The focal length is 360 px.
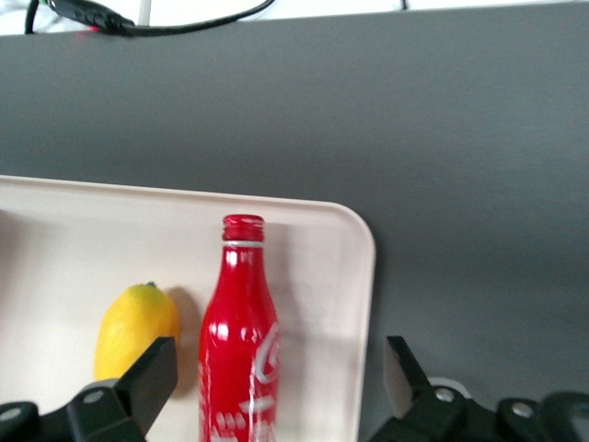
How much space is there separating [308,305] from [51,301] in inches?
8.98

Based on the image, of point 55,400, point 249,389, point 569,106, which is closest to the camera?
point 249,389

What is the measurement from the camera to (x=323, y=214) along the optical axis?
0.271 meters

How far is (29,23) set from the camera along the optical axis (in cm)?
37.8

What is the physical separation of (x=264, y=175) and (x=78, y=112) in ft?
0.633

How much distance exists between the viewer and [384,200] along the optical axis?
267 millimetres

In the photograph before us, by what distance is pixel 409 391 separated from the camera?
0.338ft

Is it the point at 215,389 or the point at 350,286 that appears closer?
the point at 215,389

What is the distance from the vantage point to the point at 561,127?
0.252m

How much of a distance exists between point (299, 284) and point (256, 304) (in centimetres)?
4.7

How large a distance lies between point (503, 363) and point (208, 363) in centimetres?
19.7

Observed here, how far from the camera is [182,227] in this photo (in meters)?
0.293

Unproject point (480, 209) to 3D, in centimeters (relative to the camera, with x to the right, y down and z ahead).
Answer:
(13.1, -0.9, 25.4)

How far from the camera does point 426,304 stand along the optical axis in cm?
25.2

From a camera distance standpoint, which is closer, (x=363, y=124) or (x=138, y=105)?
(x=363, y=124)

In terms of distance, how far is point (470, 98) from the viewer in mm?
266

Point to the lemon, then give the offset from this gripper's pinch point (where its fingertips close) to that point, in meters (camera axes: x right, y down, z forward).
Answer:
(137,331), offset (-0.101, 0.022, 0.086)

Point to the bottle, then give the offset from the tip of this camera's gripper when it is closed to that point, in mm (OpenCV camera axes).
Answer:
[239,338], offset (-26, 19, 63)

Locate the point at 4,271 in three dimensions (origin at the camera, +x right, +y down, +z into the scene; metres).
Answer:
(-0.266, 0.045, 0.318)
